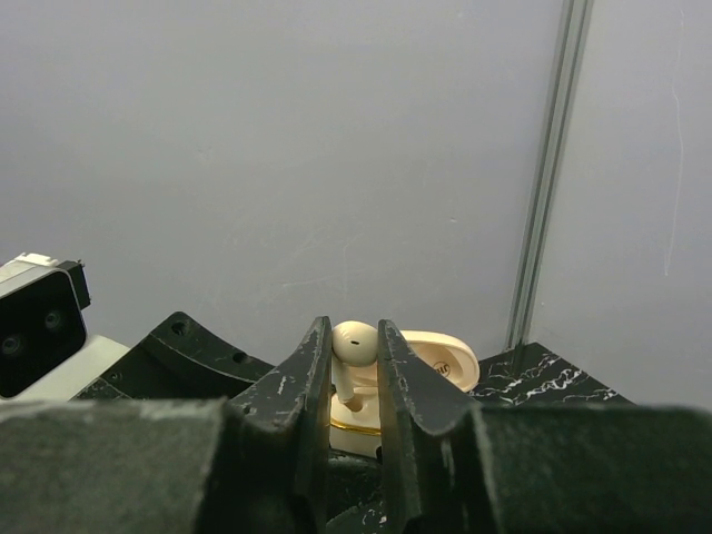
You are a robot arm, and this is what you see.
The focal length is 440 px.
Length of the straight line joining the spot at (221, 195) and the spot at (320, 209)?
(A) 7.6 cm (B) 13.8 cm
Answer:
B
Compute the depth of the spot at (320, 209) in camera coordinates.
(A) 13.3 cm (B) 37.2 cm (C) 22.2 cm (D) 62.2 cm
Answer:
D
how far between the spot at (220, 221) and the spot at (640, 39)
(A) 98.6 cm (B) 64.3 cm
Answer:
B
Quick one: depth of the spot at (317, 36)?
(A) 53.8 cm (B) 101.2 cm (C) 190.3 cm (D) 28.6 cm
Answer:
A
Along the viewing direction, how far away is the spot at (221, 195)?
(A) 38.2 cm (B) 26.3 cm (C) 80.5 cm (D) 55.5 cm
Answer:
D
